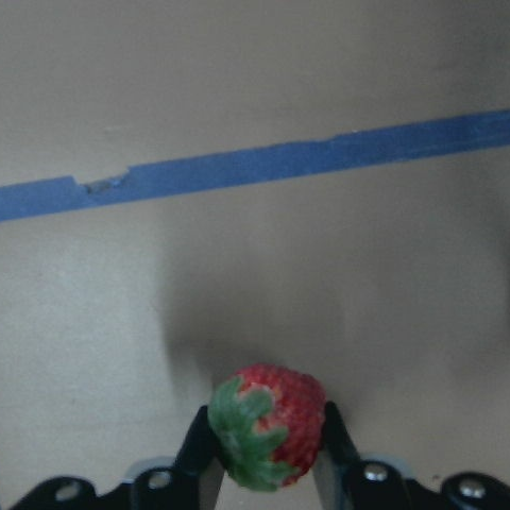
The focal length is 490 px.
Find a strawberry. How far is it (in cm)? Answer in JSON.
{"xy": [265, 411], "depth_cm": 13.0}
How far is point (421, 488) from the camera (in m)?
0.114
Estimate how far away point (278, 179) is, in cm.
14.1
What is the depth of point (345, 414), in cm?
15.8
